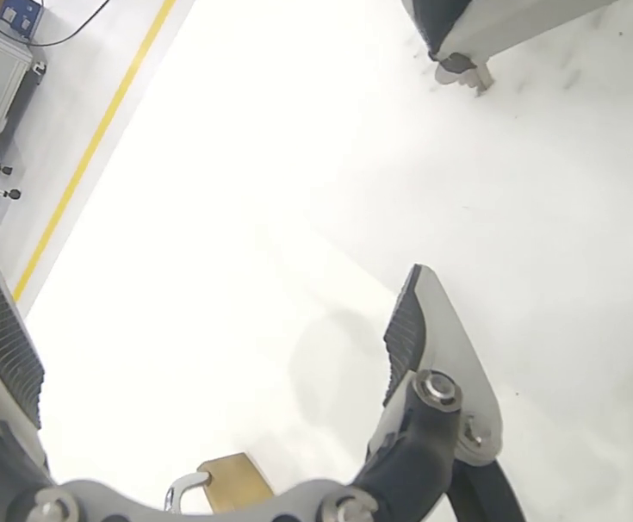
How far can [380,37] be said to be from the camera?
9.21 inches

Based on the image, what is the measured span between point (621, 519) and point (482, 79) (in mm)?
172

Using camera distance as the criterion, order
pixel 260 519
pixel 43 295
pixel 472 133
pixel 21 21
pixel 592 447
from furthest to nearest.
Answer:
pixel 21 21 > pixel 43 295 > pixel 472 133 > pixel 592 447 > pixel 260 519

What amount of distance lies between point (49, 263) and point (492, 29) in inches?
88.62

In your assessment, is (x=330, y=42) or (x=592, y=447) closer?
(x=592, y=447)

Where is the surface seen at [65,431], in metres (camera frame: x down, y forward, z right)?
(0.148, 0.313, -0.210)

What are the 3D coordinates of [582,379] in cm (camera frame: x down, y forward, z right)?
(4.2, 16.9, 9.3)

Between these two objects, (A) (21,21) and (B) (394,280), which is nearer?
(B) (394,280)

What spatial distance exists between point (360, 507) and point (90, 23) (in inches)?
114.27

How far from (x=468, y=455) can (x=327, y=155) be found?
0.177 metres

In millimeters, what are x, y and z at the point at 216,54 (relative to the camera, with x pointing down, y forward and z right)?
(-159, 303, -74)

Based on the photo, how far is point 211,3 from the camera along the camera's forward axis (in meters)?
0.319

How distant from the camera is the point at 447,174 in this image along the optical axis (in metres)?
0.203

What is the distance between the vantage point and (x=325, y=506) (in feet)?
0.217

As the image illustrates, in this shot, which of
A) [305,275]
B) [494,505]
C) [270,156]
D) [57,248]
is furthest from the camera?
[57,248]

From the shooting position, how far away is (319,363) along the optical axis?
219mm

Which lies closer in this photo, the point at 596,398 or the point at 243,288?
the point at 596,398

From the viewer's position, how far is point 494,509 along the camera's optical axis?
0.090 m

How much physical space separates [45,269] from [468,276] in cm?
224.2

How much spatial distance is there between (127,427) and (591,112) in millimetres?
314

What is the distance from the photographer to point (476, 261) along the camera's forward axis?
0.192m

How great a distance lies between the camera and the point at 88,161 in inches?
72.85

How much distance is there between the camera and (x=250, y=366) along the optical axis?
239mm
